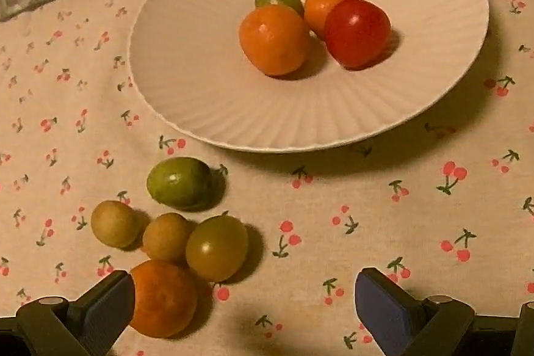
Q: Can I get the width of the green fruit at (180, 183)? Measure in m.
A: 0.035
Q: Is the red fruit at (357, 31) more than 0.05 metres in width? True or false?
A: False.
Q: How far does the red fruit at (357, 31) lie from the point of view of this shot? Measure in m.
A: 0.228
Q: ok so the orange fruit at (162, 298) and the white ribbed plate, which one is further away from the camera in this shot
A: white ribbed plate
